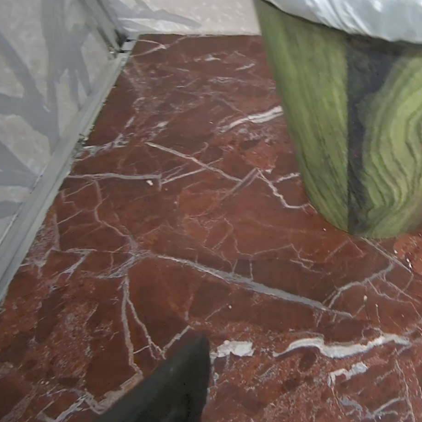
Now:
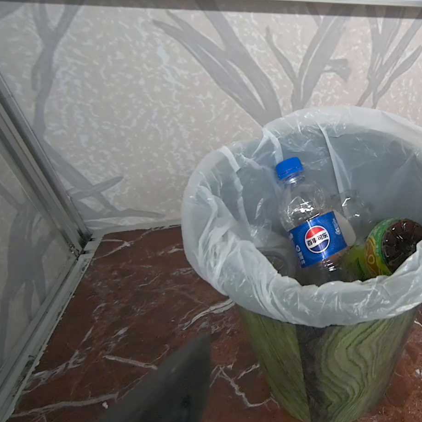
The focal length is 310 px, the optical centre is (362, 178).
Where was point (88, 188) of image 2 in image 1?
out of view
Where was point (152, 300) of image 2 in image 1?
[190, 101]
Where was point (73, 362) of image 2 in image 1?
[118, 143]
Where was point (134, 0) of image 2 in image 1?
out of view
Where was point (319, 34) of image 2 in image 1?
out of view
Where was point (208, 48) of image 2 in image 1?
out of view
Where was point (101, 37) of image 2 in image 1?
out of view
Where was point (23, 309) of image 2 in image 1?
[70, 95]
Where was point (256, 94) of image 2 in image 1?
out of view
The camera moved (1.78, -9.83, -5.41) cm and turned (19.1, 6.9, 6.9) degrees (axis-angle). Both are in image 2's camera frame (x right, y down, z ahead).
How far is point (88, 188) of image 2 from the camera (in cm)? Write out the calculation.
Match in image 1: out of view, so can't triangulate
Depth ≈ 54.7 cm
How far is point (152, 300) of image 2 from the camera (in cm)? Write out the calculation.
Match in image 1: (190, 101)
Lens distortion: small, but non-square pixels can throw off triangulation
Depth ≈ 47.1 cm
